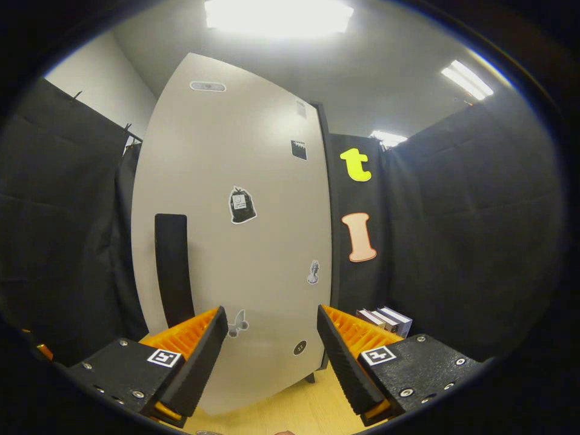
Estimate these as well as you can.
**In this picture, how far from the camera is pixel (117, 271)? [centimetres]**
About 61.0 cm.

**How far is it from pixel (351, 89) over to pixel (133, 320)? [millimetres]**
About 2988 mm.

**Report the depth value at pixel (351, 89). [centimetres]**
About 172.6 cm.

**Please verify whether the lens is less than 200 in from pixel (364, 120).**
Yes.

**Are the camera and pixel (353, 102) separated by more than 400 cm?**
No.

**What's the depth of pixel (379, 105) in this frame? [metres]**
About 1.909 m.

